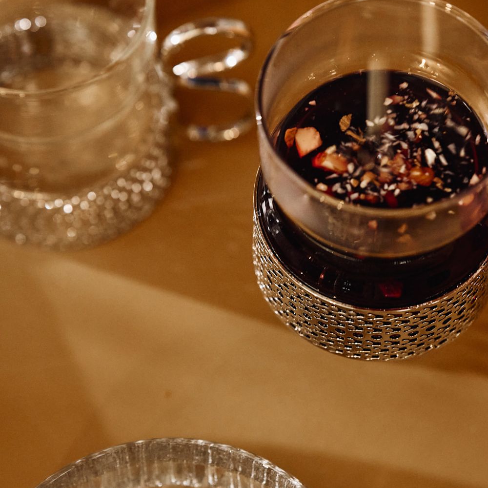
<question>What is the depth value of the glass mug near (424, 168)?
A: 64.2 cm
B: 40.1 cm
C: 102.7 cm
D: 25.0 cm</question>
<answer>B</answer>
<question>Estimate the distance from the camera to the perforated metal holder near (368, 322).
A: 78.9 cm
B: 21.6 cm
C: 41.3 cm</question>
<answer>C</answer>
